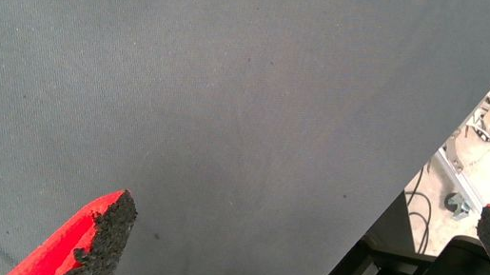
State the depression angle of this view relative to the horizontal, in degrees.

72 degrees

